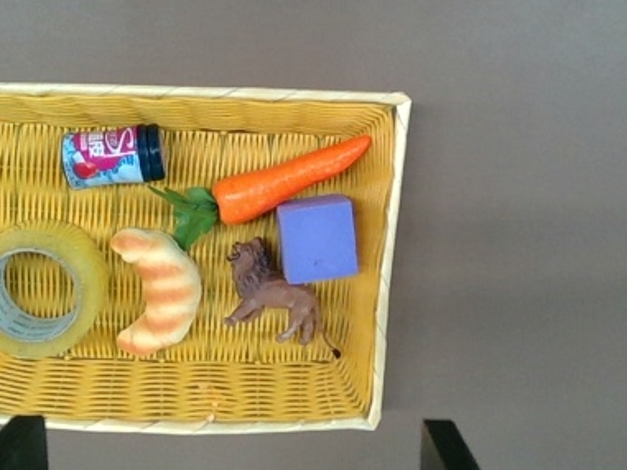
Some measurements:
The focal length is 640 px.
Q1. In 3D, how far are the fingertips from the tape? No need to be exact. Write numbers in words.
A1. forty-three centimetres

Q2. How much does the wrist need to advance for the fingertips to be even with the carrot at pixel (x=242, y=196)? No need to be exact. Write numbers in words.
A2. thirty-seven centimetres

